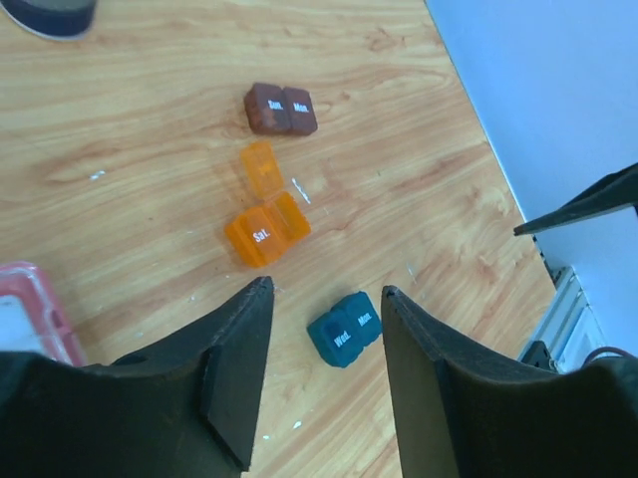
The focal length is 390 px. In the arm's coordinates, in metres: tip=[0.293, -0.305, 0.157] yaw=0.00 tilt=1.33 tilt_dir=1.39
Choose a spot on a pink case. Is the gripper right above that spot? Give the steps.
Pink case: at (34, 324)
Going straight down, the gripper lands at: (200, 336)
Gap right in the image ≈ -0.091 m
Gap up in the image ≈ -0.006 m (measured parallel to the ground, though from here the point appears above the landing spot)
Image right, in the arm's axes = (cos(yaw), sin(yaw)) = (cos(0.00), sin(0.00)) = (1.000, 0.000)
Image up, in the arm's axes = (-sin(yaw), cos(yaw)) = (0.000, 1.000)
Move = gap right · image right + gap up · image up = -0.091 · (1.000, 0.000) + (-0.006) · (0.000, 1.000) = (-0.091, -0.006) m
Goal = tip + move = (0.293, -0.305) + (-0.091, -0.006) = (0.202, -0.311) m
Distance to move = √((-0.091)² + (-0.006)²) = 0.091 m
Lined up (within 0.02 m)? 0.091 ≥ 0.02, so no
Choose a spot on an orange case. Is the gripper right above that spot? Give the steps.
Orange case: at (264, 231)
Going straight down, the gripper lands at: (200, 336)
Gap right in the image ≈ 0.026 m
Gap up in the image ≈ 0.074 m
Image right, in the arm's axes = (cos(yaw), sin(yaw)) = (cos(0.00), sin(0.00)) = (1.000, 0.000)
Image up, in the arm's axes = (-sin(yaw), cos(yaw)) = (0.000, 1.000)
Move = gap right · image right + gap up · image up = 0.026 · (1.000, 0.000) + 0.074 · (0.000, 1.000) = (0.026, 0.074) m
Goal = tip + move = (0.293, -0.305) + (0.026, 0.074) = (0.319, -0.231) m
Distance to move = √(0.026² + 0.074²) = 0.078 m
Lined up (within 0.02 m)? 0.078 ≥ 0.02, so no
